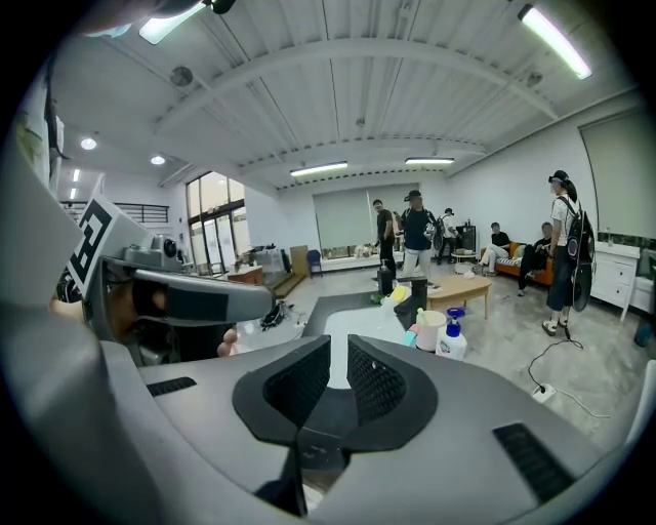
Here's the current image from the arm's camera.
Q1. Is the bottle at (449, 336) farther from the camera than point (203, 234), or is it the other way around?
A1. Point (203, 234)

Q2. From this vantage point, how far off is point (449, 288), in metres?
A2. 1.315 metres

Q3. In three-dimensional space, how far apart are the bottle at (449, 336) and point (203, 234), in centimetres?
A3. 704.4 centimetres

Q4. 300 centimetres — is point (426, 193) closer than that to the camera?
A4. No

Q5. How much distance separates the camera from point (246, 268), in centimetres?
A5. 259.6 centimetres

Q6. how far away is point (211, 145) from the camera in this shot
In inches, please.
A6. 66.4 inches

